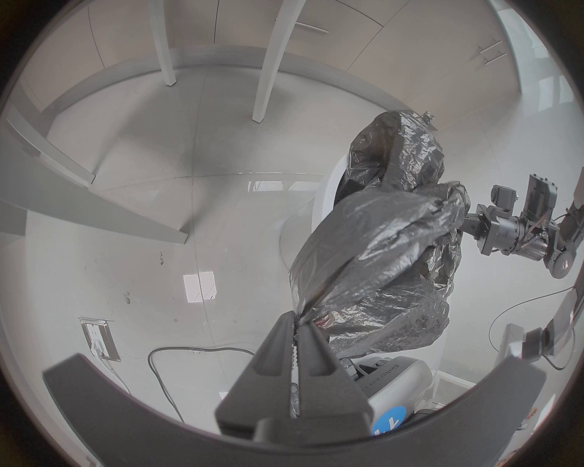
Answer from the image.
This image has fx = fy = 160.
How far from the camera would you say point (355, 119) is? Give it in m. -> 0.536
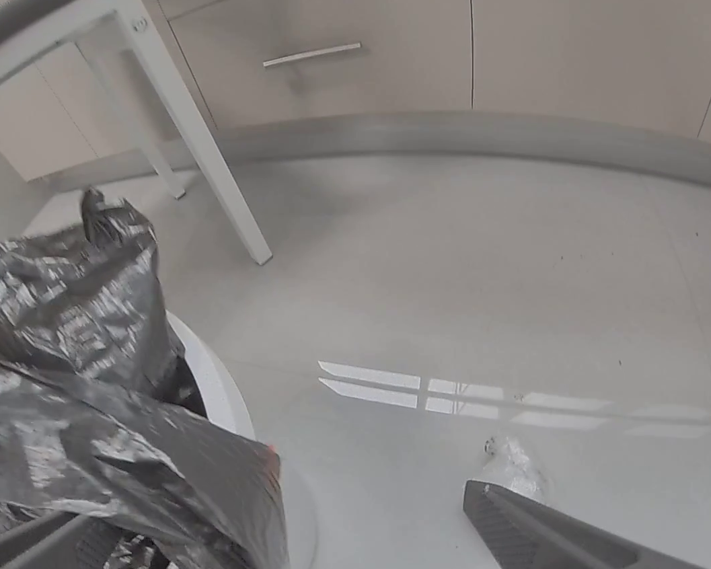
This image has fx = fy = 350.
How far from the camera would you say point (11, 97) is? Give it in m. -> 0.539
